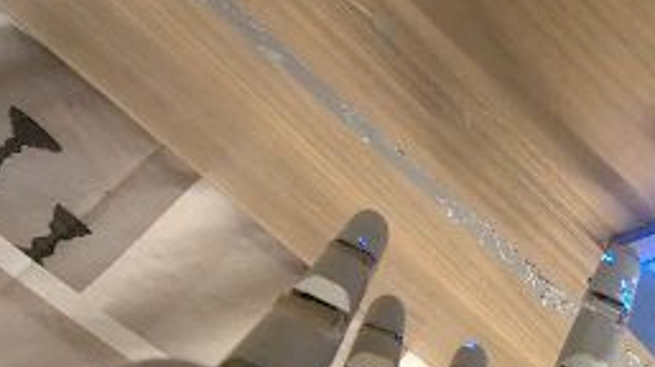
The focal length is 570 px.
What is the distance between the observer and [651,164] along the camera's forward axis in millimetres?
167

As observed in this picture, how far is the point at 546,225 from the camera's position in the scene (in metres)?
0.229

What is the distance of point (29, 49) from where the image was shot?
1.960 feet

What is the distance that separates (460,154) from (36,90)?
1.425 ft

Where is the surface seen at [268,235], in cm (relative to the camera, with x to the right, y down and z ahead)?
(-4.5, 4.4, 54.5)

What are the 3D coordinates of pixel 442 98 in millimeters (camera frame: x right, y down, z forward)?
(45, -31, 229)

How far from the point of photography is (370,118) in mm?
279

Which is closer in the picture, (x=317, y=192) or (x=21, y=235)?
(x=317, y=192)

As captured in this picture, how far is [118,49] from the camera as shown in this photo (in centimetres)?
45.9

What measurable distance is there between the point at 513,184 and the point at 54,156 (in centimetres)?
43.2

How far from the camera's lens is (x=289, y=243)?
51.5 cm

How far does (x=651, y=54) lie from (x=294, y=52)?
0.175 m

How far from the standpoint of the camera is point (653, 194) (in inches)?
6.80

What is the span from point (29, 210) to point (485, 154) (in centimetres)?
42.2

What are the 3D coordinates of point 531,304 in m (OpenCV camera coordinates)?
(0.105, 0.057, 0.285)

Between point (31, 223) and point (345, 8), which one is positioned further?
point (31, 223)

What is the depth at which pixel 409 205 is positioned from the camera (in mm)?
309

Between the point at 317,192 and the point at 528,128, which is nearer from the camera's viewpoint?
the point at 528,128

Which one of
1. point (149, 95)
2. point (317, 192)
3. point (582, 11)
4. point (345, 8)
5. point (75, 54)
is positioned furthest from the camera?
point (75, 54)

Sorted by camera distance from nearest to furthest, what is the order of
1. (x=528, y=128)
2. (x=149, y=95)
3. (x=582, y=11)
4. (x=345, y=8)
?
(x=582, y=11) → (x=528, y=128) → (x=345, y=8) → (x=149, y=95)

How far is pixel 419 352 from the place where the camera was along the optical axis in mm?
487

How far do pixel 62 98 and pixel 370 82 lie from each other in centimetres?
38.6

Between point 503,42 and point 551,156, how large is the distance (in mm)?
42
